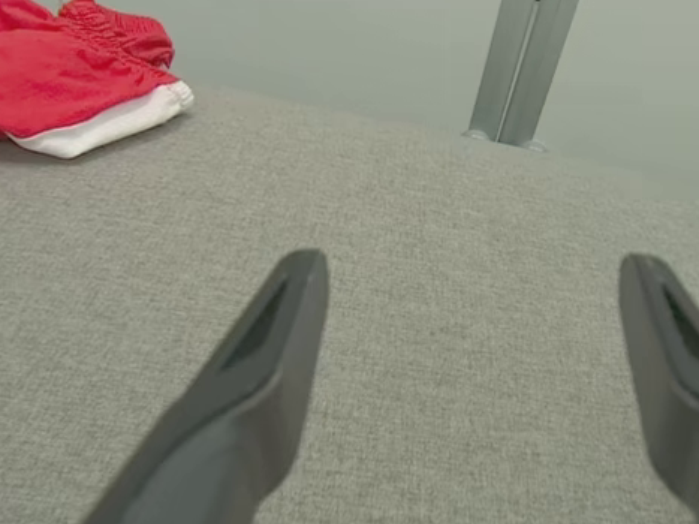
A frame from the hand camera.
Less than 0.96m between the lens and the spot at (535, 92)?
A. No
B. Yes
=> B.
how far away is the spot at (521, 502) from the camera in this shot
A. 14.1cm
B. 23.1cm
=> B.
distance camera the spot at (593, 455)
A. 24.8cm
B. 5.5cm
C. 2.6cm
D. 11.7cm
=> A.
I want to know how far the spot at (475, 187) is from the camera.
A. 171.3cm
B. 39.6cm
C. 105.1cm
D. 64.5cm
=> B.
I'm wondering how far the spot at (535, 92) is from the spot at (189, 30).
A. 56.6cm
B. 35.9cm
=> B.
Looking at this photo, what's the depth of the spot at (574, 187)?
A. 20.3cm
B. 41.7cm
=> B.
